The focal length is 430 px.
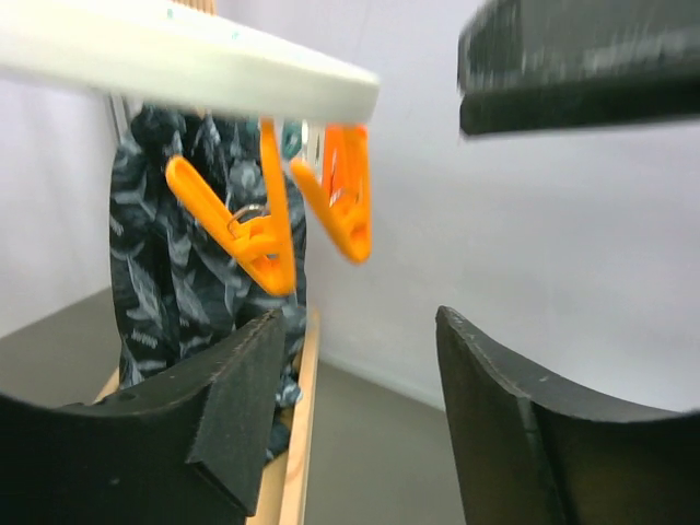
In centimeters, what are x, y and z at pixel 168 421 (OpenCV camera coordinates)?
(-2.8, 2.4, 6.4)

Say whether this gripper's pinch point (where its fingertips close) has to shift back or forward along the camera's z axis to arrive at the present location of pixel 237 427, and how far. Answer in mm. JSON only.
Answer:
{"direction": "back", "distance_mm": 53}

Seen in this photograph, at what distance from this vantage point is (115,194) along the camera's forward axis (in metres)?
0.366

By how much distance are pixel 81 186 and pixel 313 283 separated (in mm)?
423

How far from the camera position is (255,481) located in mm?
113

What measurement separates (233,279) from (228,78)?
312 mm

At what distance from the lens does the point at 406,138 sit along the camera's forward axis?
1.619ft

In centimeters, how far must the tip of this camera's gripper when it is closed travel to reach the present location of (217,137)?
25.9

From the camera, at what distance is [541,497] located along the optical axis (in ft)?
0.214

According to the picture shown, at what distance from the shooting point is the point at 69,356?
598 mm

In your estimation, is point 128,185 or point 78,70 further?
point 128,185

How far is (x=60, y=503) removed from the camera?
4.6 cm

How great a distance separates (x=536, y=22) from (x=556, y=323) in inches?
18.38

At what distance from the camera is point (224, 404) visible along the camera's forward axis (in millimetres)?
88

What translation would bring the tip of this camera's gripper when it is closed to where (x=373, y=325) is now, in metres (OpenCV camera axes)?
(0.025, 0.069, 0.461)

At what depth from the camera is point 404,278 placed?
559 millimetres

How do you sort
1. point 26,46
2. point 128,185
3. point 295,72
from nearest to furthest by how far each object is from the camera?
point 26,46 → point 295,72 → point 128,185

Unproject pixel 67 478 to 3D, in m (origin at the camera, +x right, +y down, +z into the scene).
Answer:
(-0.032, 0.024, 0.047)

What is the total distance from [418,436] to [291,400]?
159 mm

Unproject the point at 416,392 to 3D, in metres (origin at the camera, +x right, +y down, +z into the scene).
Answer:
(0.082, 0.174, 0.575)

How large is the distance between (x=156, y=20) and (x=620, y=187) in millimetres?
433

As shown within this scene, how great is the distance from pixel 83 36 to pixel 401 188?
1.469 ft

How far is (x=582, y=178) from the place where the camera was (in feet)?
1.376

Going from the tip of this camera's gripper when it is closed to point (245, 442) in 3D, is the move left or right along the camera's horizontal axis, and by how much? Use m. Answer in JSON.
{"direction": "left", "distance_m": 0.028}

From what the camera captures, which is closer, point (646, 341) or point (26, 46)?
point (26, 46)

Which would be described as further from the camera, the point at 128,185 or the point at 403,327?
the point at 403,327

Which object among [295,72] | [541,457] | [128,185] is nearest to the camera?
[541,457]
